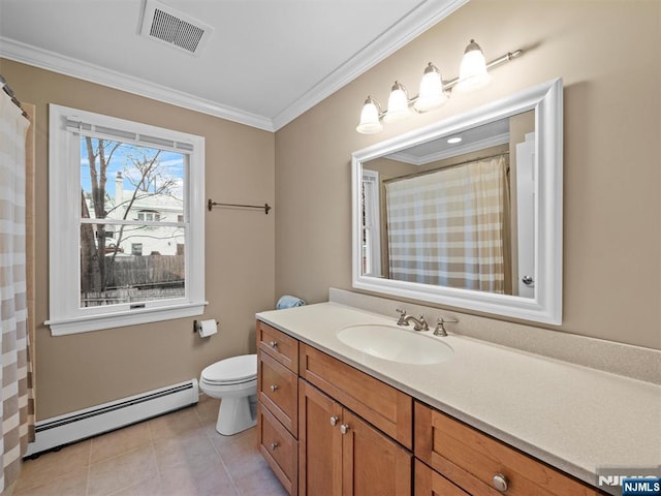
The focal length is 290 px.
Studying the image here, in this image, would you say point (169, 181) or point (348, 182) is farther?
point (169, 181)

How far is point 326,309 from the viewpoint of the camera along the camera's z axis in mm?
1846

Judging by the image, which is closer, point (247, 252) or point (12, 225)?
point (12, 225)

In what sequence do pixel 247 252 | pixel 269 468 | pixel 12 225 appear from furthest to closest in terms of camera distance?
1. pixel 247 252
2. pixel 269 468
3. pixel 12 225

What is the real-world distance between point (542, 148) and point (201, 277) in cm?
235

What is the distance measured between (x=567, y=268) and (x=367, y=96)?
1.42 m

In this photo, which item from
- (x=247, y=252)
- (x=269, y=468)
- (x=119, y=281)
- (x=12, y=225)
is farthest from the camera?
(x=247, y=252)

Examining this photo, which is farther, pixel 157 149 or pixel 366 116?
pixel 157 149

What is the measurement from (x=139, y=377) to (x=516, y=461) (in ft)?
7.94

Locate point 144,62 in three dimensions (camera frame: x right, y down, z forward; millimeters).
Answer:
(-1211, -1204, 1891)

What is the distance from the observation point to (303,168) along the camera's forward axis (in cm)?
240

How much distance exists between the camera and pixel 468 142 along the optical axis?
133 cm

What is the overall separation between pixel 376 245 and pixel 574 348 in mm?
1022

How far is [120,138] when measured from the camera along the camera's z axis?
6.84 feet

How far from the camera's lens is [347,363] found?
3.57 feet

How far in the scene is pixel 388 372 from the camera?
3.10 ft

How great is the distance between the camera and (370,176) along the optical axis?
5.93ft

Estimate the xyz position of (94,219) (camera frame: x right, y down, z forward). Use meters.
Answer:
(-1.64, -0.20, 2.03)

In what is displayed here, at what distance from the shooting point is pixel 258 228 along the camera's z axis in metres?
2.73

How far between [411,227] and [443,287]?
0.37m

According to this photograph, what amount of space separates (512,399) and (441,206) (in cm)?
92

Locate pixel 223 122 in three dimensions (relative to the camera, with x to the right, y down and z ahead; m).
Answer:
(-0.93, -1.09, 2.53)

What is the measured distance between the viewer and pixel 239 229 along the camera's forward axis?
2621 millimetres
